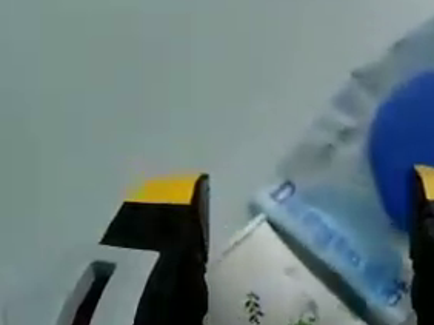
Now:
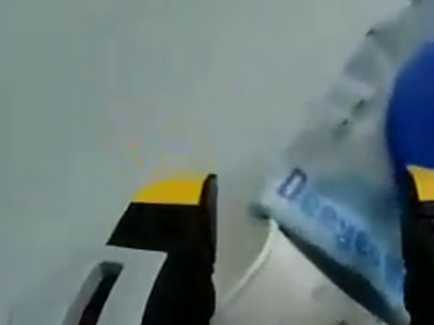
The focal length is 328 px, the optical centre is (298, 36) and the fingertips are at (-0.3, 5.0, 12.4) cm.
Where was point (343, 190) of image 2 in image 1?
[328, 201]
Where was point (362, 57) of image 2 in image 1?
[346, 94]
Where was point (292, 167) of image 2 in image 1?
[283, 178]
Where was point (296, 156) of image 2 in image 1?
[286, 170]
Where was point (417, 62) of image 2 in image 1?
[397, 96]
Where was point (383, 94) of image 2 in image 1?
[366, 124]
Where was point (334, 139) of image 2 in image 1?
[321, 159]
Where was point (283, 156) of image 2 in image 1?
[275, 170]
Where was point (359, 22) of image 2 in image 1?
[348, 67]
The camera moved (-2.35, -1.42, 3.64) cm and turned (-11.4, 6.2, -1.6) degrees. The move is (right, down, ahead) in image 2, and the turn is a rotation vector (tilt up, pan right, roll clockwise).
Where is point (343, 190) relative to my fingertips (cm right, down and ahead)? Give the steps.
In image 1: (328, 201)
Lens distortion: noticeable, but triangulation still works here
Corrected for the turn = (328, 201) rotated by (11.4, -6.2, 1.6) degrees = (288, 126)
Shift in y = 126 - 190 = -64 px
Pixels from centre = 126 - 36 = 90 px
Depth = (focal length · move down - pixels from centre · move ahead) / shift = (328 · (-1.42) - 90 · 3.64) / (-64) = (-465.76 - 327.6) / (-64) = -793.36 / (-64) = 12.4 cm
Right of the camera ≈ 1.9 cm
Down from the camera ≈ 6.4 cm
Offset = (right, down, depth) - fingertips = (1.9, 6.4, 12.4) - (-0.3, 5.0, 12.4) = (2.2, 1.4, 0.0) cm
Between the fingers? maybe
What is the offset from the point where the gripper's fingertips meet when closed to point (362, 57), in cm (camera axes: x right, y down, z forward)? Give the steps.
In image 1: (346, 94)
Lens distortion: small
Corrected for the turn = (346, 94) rotated by (11.4, -6.2, 1.6) degrees = (309, 29)
Shift in x = 309 - 362 = -53 px
Pixels from centre = 309 - 298 = 11 px
Depth = (focal length · move right - pixels from centre · move ahead) / shift = (328 · (-2.35) - 11 · 3.64) / (-53) = (-770.8 - 40.04) / (-53) = -810.84 / (-53) = 15.3 cm
Right of the camera = (x - centre x) · depth / focal length = (362 - 298) · 15.3 / 328 = 3.0 cm
Down from the camera = (y - centre y) · depth / focal length = (57 - 36) · 15.3 / 328 = 1.0 cm
Offset = (right, down, depth) - fingertips = (3.0, 1.0, 15.3) - (-0.3, 5.0, 12.4) = (3.3, -4.0, 2.9) cm
Between the fingers? no
